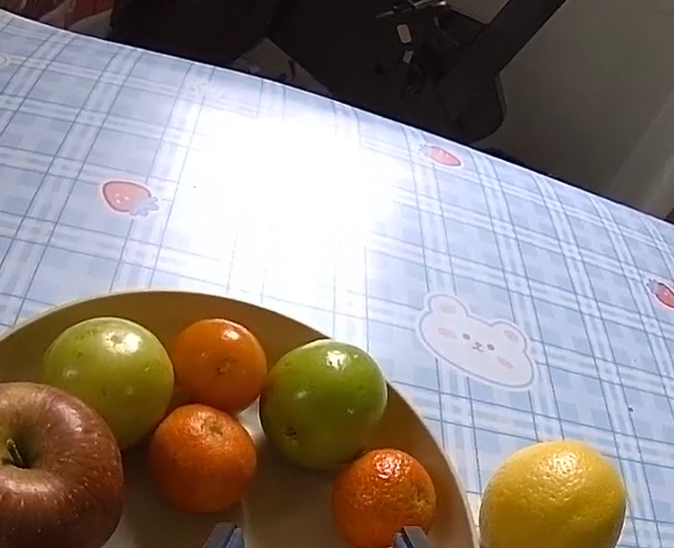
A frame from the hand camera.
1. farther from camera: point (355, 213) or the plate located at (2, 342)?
point (355, 213)
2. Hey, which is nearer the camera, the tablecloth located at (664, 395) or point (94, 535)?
point (94, 535)
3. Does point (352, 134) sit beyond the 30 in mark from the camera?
no
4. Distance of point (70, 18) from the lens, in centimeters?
99.1 cm
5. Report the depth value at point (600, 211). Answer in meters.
0.502 m
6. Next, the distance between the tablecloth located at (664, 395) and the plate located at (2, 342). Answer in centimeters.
34.1 cm
